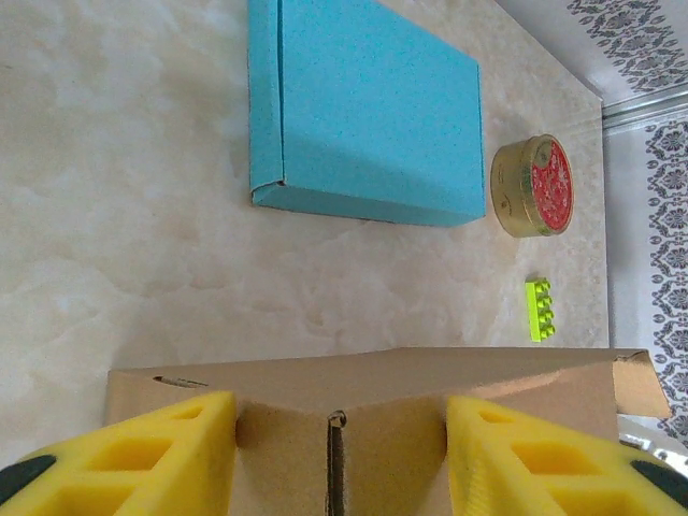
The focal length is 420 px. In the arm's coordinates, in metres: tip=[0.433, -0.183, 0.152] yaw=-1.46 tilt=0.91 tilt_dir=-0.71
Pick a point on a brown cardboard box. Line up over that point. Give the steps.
Brown cardboard box: at (340, 434)
Going straight down, the gripper lands at: (340, 415)
Error right in the image ≈ -0.012 m
Error up in the image ≈ 0.000 m
Image right, in the arm's axes = (cos(yaw), sin(yaw)) = (cos(-1.46), sin(-1.46)) = (0.111, -0.994)
Image up, in the arm's axes = (-sin(yaw), cos(yaw)) = (0.994, 0.111)
Move = error right × image right + error up × image up = -0.012 × (0.111, -0.994) + 0.000 × (0.994, 0.111) = (-0.001, 0.012) m
Goal = tip + move = (0.433, -0.183) + (-0.001, 0.012) = (0.432, -0.171) m
Distance to move = √((-0.001)² + 0.012²) = 0.012 m
Lined up before the move (within 0.02 m)? 0.012 < 0.02, so yes
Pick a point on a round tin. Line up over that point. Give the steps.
Round tin: at (531, 185)
Going straight down, the gripper lands at: (340, 415)
Error right in the image ≈ 0.312 m
Error up in the image ≈ 0.135 m
Image right, in the arm's axes = (cos(yaw), sin(yaw)) = (cos(-1.46), sin(-1.46)) = (0.111, -0.994)
Image up, in the arm's axes = (-sin(yaw), cos(yaw)) = (0.994, 0.111)
Move = error right × image right + error up × image up = 0.312 × (0.111, -0.994) + 0.135 × (0.994, 0.111) = (0.169, -0.295) m
Goal = tip + move = (0.433, -0.183) + (0.169, -0.295) = (0.602, -0.478) m
Distance to move = √(0.169² + (-0.295)²) = 0.340 m
Lined up before the move (within 0.02 m)? 0.340 ≥ 0.02, so no
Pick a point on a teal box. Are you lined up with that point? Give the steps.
Teal box: at (367, 129)
Going straight down, the gripper lands at: (340, 415)
Error right in the image ≈ 0.112 m
Error up in the image ≈ 0.131 m
Image right, in the arm's axes = (cos(yaw), sin(yaw)) = (cos(-1.46), sin(-1.46)) = (0.111, -0.994)
Image up, in the arm's axes = (-sin(yaw), cos(yaw)) = (0.994, 0.111)
Move = error right × image right + error up × image up = 0.112 × (0.111, -0.994) + 0.131 × (0.994, 0.111) = (0.143, -0.097) m
Goal = tip + move = (0.433, -0.183) + (0.143, -0.097) = (0.576, -0.280) m
Distance to move = √(0.143² + (-0.097)²) = 0.173 m
Lined up (within 0.02 m)? 0.173 ≥ 0.02, so no
